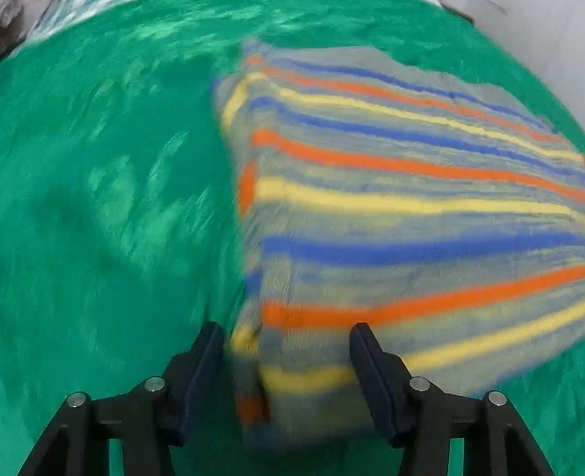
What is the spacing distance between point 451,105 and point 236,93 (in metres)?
0.184

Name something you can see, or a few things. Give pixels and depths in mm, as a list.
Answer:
- striped cloth (414, 212): 137 mm
- green cover (60, 229): 119 mm

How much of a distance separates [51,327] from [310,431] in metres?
0.130

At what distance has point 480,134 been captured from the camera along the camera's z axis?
0.616 feet

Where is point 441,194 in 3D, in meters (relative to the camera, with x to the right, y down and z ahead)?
(0.087, -0.026, 0.147)

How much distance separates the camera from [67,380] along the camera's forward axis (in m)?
0.084

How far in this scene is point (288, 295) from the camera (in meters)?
0.111

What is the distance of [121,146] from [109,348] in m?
0.124

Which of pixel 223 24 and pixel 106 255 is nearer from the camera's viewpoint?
pixel 106 255

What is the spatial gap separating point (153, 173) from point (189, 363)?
10.8 centimetres

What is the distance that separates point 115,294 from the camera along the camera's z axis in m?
0.108

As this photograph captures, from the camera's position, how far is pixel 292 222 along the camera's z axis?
125 millimetres

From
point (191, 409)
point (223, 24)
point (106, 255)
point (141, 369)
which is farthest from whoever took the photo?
point (223, 24)

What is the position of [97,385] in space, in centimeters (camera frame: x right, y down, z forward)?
(-8.4, 6.2, 8.7)

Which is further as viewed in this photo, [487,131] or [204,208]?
[487,131]

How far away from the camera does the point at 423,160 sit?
0.523 ft

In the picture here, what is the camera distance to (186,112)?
0.545 ft

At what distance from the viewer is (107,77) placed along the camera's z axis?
0.200 meters
